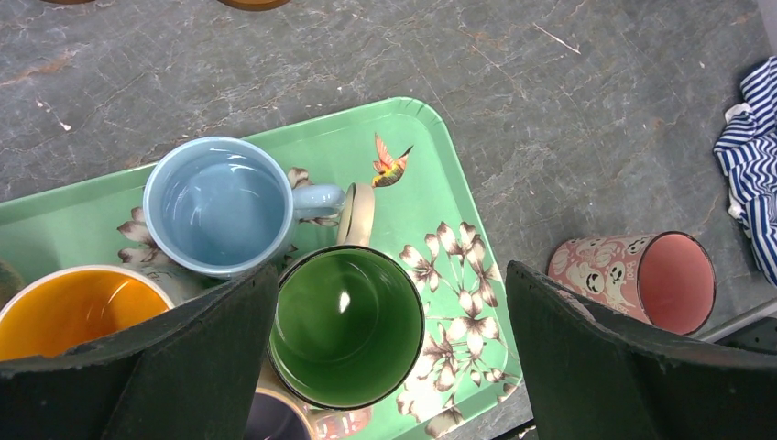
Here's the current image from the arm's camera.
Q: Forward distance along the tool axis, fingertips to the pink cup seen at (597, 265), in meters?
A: 0.114 meters
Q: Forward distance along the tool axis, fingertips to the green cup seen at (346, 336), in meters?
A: 0.054 meters
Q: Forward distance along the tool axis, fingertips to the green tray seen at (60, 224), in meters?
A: 0.111 meters
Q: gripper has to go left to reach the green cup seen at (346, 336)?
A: yes
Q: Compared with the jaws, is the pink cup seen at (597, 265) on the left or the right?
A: right
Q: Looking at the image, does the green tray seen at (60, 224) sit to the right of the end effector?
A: no
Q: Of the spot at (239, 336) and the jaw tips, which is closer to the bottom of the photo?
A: the spot at (239, 336)
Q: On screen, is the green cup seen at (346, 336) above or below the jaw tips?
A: below
